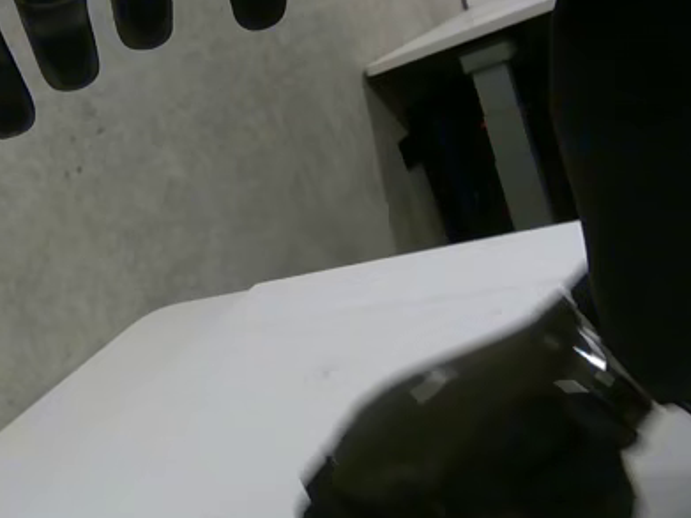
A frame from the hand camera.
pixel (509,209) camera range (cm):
190.5
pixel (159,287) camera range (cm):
95.7
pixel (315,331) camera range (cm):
63.6
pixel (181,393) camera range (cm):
61.4
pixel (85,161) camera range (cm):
87.9
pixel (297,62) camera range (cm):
142.6
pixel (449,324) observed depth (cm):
55.7
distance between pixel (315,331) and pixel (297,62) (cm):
91.9
